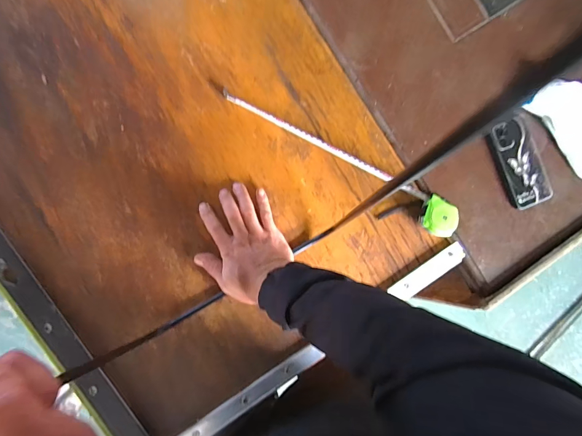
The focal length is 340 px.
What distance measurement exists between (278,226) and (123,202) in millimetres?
250

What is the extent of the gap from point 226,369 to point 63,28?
23.69 inches

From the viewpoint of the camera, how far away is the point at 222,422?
54.6cm

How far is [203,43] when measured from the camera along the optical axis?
0.57 m

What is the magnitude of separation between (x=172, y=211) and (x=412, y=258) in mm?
410

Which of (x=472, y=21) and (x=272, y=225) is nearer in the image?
(x=272, y=225)

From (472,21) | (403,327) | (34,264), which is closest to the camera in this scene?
(403,327)

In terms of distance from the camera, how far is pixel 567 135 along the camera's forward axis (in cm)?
62.8

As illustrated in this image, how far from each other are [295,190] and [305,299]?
8.29 inches

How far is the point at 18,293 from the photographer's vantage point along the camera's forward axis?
20.52 inches

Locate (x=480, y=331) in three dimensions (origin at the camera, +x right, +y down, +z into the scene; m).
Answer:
(0.775, 0.466, 1.406)

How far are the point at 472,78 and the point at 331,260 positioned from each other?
0.41m

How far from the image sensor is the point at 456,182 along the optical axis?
1.994ft

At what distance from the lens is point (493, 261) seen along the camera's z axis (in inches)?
23.74

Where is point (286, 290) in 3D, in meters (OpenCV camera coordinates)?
(-0.006, 0.096, 0.451)

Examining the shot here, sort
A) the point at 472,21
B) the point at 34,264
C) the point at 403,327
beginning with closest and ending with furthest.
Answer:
the point at 403,327 < the point at 34,264 < the point at 472,21

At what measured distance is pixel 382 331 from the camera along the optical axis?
0.31 meters

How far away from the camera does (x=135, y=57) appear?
1.814ft

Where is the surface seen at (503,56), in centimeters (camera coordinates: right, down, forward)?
(37.8, -28.8, 62.5)

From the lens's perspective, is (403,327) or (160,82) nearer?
(403,327)

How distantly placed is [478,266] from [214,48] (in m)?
0.58

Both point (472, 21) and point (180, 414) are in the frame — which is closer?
point (180, 414)

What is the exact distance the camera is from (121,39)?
55.3 centimetres
